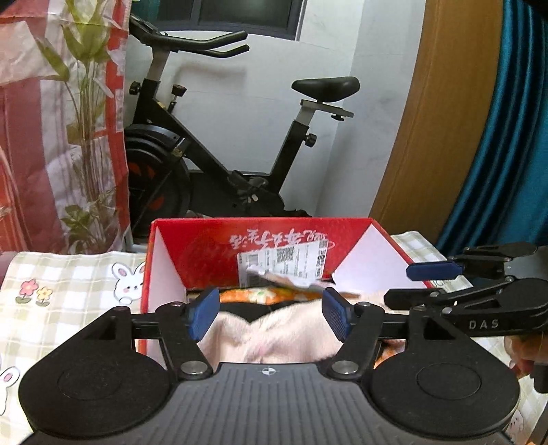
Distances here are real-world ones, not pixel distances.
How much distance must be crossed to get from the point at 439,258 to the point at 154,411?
26.46 inches

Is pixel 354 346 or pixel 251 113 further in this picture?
pixel 251 113

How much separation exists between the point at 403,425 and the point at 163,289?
0.247 metres

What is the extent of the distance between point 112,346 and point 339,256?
14.20 inches

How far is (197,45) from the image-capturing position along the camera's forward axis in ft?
1.763

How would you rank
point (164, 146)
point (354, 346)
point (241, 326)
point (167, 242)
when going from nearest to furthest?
point (354, 346) → point (241, 326) → point (167, 242) → point (164, 146)

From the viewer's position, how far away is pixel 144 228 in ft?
3.522

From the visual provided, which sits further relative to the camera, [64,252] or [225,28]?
[225,28]

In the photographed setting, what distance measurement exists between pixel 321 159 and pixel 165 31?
3.452ft

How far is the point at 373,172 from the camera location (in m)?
0.864

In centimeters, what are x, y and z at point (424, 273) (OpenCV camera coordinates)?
(15.3, 4.2, 21.7)

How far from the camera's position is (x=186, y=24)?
912mm

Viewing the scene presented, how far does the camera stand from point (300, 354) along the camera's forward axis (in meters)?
0.206

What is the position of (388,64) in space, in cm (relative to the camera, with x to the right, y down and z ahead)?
(44.0, -61.2, 71.9)

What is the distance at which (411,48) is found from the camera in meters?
0.566

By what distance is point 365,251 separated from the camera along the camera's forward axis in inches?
14.34

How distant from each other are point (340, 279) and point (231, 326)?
0.240 m

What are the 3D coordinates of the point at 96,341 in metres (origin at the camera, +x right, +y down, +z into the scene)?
(-0.054, 0.035, 0.061)

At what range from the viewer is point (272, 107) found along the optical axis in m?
1.113

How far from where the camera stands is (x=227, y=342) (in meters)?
0.187

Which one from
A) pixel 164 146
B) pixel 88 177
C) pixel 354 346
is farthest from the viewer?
pixel 164 146

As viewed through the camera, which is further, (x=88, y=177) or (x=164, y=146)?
(x=164, y=146)

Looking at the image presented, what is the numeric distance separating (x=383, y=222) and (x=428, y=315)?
756 millimetres
